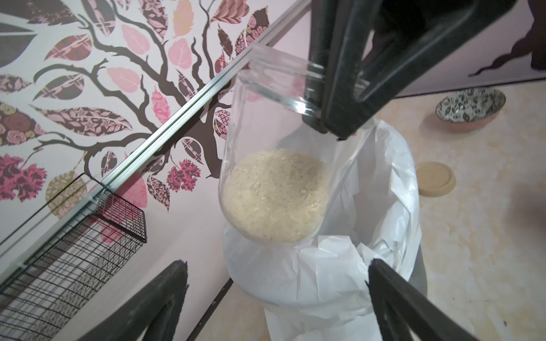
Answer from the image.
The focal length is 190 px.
Estimate how far from the lens the point at (310, 103) is.
a. 0.08 meters
b. 0.13 meters
a
Would you say the point at (415, 54) or the moldy rice @ (274, 195) is farther from the camera?
a. the moldy rice @ (274, 195)
b. the point at (415, 54)
a
Between the point at (490, 299) and the point at (320, 311), which is at greater depth?
a. the point at (320, 311)
b. the point at (490, 299)
b
Between the point at (202, 87) and the point at (96, 160), which is further from where the shot was taken?
a. the point at (202, 87)
b. the point at (96, 160)
a
